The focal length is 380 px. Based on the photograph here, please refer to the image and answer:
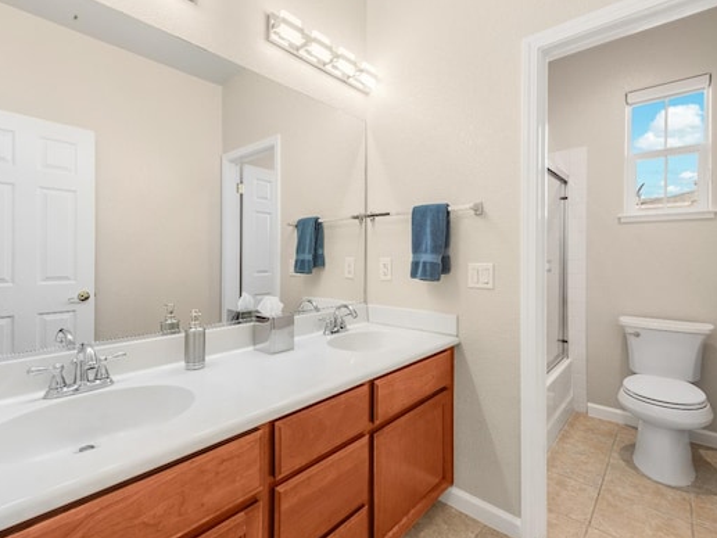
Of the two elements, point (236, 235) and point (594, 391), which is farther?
point (594, 391)

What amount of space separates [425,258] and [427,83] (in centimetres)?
87

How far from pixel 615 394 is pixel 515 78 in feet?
7.44

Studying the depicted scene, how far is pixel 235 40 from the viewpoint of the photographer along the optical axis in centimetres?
152

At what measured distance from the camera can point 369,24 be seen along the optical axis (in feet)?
6.99

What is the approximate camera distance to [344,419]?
117cm

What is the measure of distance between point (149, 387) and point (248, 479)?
41 centimetres

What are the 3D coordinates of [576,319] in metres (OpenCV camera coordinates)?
(1.58, 0.37, 2.83)

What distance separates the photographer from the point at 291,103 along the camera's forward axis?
5.86 ft

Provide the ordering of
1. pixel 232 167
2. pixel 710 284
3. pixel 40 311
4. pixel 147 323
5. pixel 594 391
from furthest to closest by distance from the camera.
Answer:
pixel 594 391 → pixel 710 284 → pixel 232 167 → pixel 147 323 → pixel 40 311

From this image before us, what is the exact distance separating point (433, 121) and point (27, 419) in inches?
72.6

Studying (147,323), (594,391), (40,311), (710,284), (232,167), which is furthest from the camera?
(594,391)

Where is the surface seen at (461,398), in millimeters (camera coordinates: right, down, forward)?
(469, 595, 1779)

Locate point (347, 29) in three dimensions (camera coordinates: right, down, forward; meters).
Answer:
(-0.06, -1.30, 2.03)

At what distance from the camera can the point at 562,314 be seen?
2.83 m

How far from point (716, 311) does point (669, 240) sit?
1.57 ft

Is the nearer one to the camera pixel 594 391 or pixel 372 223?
pixel 372 223

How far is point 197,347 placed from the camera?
1255 millimetres

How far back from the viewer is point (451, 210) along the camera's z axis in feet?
5.72

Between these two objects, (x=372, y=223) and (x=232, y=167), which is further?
(x=372, y=223)

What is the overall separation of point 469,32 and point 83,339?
1956mm

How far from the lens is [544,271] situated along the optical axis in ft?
5.16

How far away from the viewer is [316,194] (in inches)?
77.1
